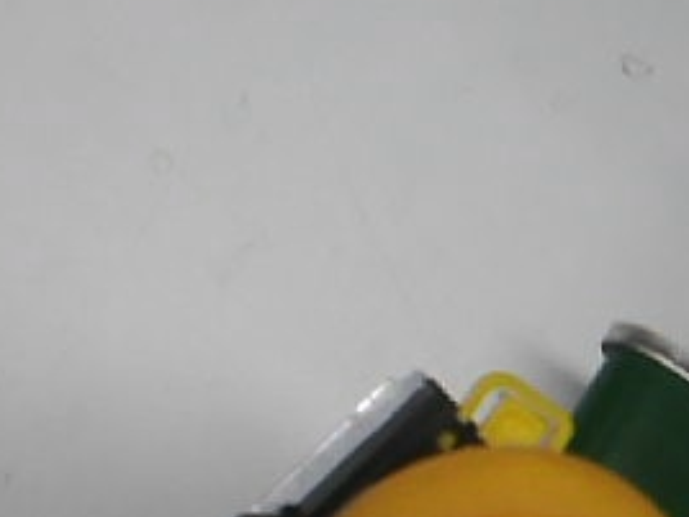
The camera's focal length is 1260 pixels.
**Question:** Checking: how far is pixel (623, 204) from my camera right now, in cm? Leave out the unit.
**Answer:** 33.0

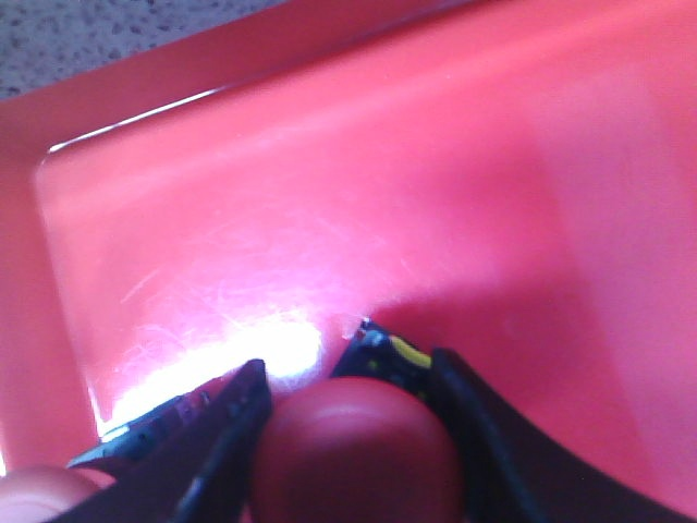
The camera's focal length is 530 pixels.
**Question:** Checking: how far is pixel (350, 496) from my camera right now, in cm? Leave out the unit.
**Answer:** 8.8

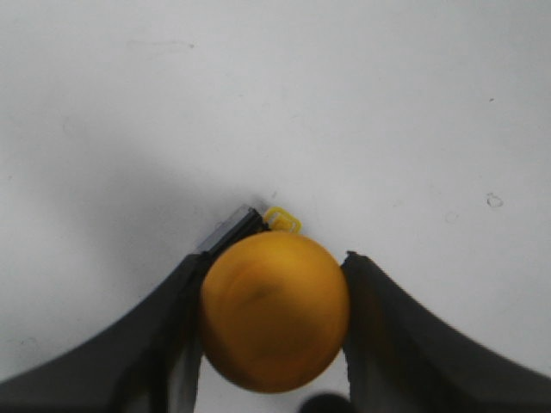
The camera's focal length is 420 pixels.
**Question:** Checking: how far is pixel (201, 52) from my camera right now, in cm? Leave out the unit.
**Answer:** 17.1

